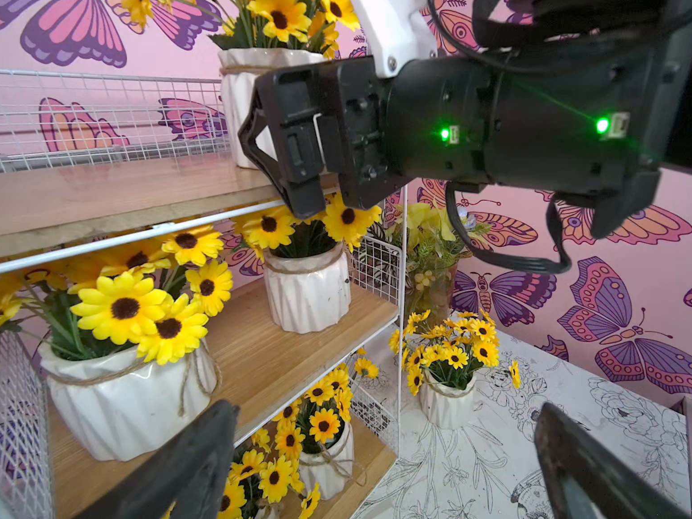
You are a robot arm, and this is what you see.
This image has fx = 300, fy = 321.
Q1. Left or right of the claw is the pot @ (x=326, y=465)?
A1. Left.

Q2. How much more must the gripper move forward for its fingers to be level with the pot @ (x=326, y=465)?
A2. 6.2 inches.

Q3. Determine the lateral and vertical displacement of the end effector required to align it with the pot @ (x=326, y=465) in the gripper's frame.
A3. Left: 2.9 inches and down: 12.0 inches.

